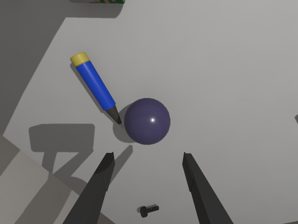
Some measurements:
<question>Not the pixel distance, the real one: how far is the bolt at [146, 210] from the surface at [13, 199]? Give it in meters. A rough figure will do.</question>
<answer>About 0.41 m.</answer>
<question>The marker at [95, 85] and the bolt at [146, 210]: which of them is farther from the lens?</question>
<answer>The bolt.</answer>
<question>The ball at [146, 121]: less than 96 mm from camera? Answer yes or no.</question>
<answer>No.</answer>
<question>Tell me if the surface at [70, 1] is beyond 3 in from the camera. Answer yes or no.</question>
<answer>Yes.</answer>
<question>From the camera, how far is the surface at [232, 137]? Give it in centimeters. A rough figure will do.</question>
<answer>About 21 cm.</answer>
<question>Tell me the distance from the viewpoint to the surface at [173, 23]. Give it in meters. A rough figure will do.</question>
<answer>About 0.14 m.</answer>
